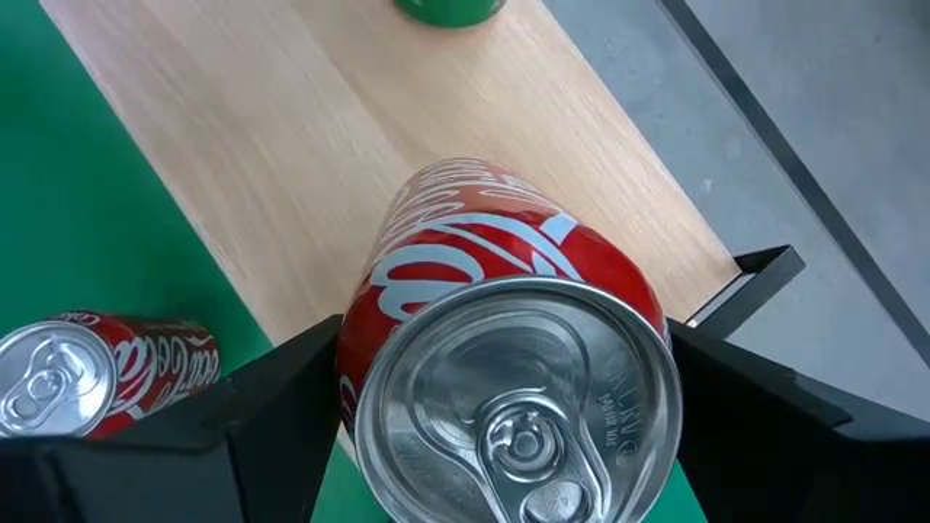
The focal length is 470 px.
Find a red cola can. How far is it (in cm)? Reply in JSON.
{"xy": [502, 349], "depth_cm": 7.2}
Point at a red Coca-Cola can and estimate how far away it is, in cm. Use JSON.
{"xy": [98, 368], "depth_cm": 20.3}
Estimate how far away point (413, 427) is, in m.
0.072
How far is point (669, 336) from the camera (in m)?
0.084
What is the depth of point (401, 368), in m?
0.071
